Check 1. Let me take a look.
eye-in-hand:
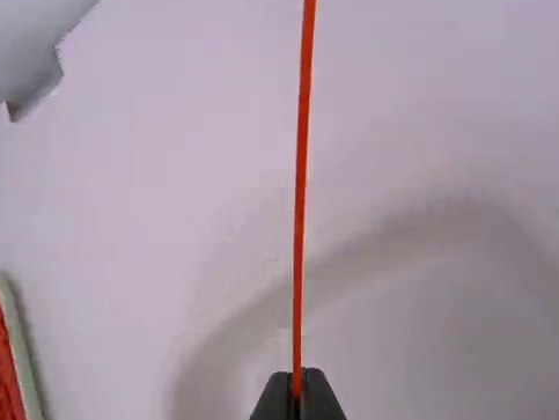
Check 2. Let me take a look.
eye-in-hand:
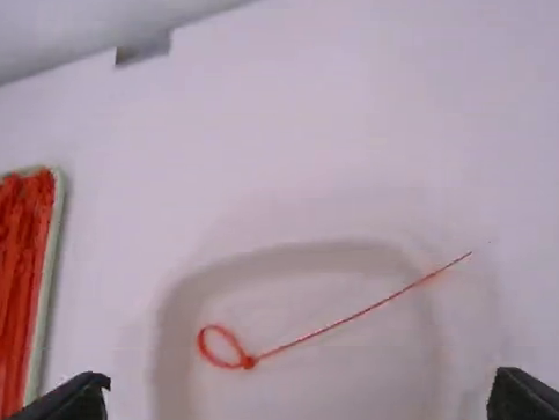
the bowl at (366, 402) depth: 27.4 centimeters.
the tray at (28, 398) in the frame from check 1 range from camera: 29.5 centimeters.
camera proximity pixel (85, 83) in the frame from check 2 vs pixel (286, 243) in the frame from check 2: Pixel (286, 243) in the frame from check 2.
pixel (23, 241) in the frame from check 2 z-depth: 40.7 centimeters.
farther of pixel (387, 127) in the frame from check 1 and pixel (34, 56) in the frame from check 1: Pixel (34, 56) in the frame from check 1.
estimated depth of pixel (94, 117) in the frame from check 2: 46.1 centimeters.
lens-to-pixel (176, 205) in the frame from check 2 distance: 38.5 centimeters.
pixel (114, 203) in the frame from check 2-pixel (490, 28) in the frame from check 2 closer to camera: Pixel (490, 28) in the frame from check 2.
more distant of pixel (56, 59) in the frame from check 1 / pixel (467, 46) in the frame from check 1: Pixel (56, 59) in the frame from check 1.
